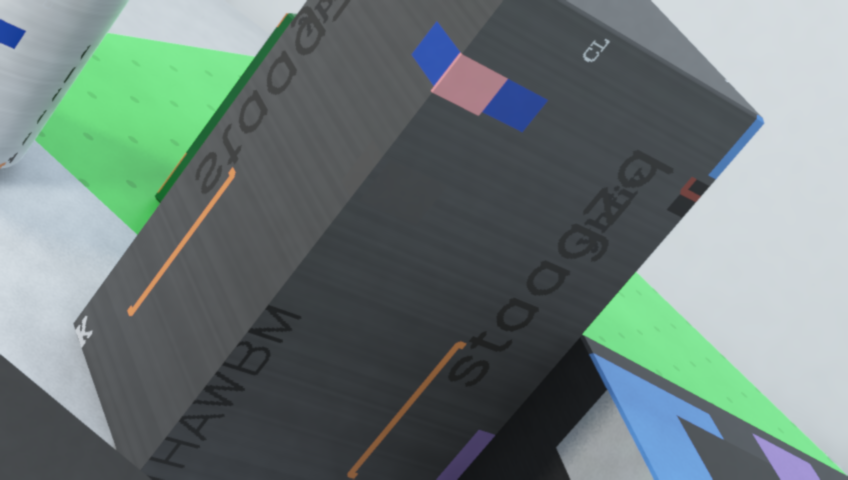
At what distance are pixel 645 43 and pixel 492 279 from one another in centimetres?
6.8

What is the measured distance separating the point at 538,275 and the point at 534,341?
0.074 feet

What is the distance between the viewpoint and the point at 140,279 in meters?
0.413

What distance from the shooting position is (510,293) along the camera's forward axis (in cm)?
39.8

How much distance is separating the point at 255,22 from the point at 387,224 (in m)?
3.397

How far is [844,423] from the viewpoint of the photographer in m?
3.843

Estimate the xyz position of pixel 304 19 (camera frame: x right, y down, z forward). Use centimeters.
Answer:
(-2.9, -5.4, 39.5)

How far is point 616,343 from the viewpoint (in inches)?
28.11

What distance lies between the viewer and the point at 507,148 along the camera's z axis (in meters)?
0.368

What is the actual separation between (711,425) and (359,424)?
0.317ft

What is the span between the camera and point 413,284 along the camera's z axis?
0.383 m

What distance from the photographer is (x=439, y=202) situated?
14.57 inches

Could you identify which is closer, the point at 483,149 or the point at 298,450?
the point at 483,149

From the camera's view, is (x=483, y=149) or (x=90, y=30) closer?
(x=483, y=149)

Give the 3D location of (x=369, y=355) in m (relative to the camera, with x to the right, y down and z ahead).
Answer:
(-0.013, 0.028, 0.393)

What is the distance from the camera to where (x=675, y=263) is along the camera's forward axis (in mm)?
3769

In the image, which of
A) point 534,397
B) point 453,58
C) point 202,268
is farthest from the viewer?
point 534,397

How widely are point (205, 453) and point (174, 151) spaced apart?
0.657 feet

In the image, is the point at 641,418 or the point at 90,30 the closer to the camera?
the point at 641,418

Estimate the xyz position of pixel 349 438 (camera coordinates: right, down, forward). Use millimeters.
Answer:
(-19, 50, 408)

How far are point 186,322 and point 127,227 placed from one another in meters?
0.115

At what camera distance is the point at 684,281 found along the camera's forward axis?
3780mm

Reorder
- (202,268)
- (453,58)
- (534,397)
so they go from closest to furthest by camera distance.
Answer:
(453,58) → (202,268) → (534,397)
